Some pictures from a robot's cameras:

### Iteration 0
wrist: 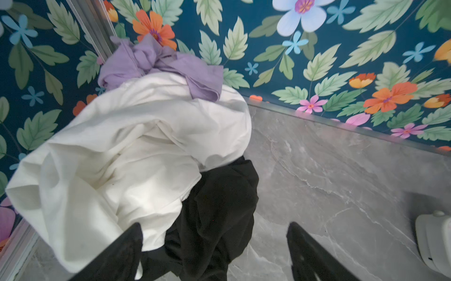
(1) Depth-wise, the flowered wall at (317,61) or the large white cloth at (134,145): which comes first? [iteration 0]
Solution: large white cloth

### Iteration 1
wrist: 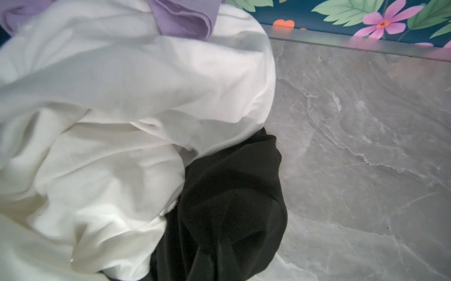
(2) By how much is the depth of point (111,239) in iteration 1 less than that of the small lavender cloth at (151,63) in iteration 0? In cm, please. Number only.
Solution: 10.6
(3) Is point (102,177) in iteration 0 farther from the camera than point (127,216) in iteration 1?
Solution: Yes
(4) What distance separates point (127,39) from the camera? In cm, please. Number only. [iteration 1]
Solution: 11.4
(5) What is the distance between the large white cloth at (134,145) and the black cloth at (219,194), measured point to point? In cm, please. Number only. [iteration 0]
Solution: 11.6
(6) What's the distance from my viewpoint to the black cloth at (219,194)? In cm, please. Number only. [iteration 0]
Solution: 19.2
